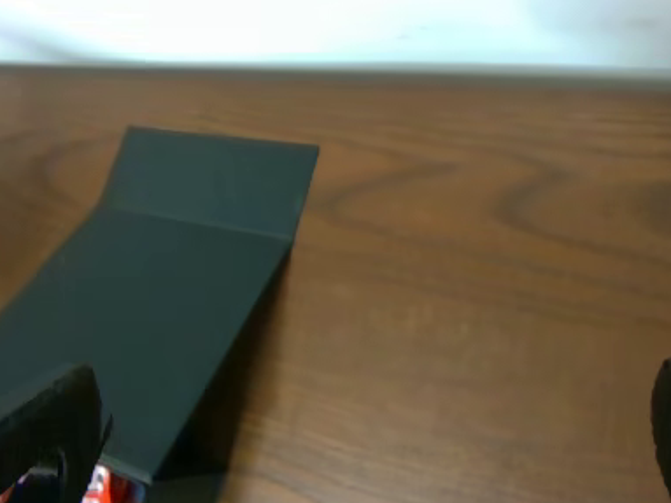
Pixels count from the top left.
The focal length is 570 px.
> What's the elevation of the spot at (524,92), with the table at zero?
0.0 cm.
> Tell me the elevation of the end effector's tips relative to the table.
28.1 cm.
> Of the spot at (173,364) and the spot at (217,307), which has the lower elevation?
The spot at (217,307).
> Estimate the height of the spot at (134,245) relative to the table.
1.5 cm.
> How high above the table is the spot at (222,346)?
4.4 cm.
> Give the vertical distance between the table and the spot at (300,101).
0.0 cm.
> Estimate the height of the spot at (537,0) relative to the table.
4.2 cm.
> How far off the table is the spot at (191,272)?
2.1 cm.
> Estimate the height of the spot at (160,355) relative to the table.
5.0 cm.
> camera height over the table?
37.7 cm.
